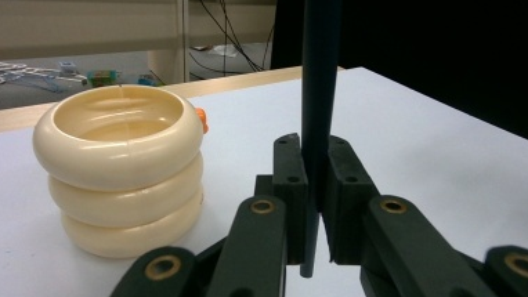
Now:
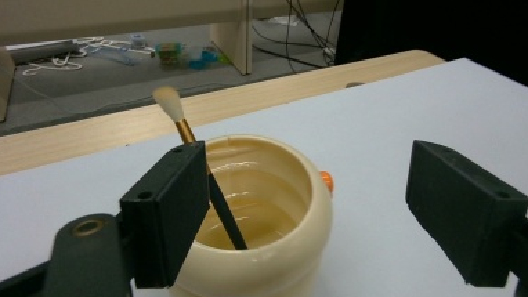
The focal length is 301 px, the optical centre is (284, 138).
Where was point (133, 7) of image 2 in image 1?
[61, 31]
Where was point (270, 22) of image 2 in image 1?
[209, 53]
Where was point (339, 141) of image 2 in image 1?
[244, 123]
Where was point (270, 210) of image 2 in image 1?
hidden
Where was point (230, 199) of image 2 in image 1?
hidden
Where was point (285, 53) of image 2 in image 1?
hidden
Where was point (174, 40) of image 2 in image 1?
[109, 68]
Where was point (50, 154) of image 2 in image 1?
out of view
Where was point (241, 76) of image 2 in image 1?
hidden
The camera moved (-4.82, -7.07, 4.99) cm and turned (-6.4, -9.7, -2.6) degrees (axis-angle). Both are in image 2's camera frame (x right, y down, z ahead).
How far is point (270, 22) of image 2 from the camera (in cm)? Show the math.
Match in image 1: (209, 53)
Lens distortion: small
Without the rotation = (209, 53) rotated by (6.4, 9.7, 2.6) degrees = (264, 16)
Shift in x = 264 − 270 = -6 px, too small to triangulate
Depth by eye ≈ 246.7 cm
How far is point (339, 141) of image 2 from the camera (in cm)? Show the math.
Match in image 1: (244, 123)
Lens distortion: small
Without the rotation = (244, 123) rotated by (6.4, 9.7, 2.6) degrees = (297, 88)
Shift in y = 88 − 141 = -53 px
Pixels from centre = 88 − 138 = -50 px
Depth = (focal length × move down − pixels from centre × move ahead) ÷ shift = (301 × (-7.07) − (-50) × 4.99) ÷ (-53) = (-2128.07 − (-249.5)) ÷ (-53) = -1878.57 ÷ (-53) = 35.4 cm
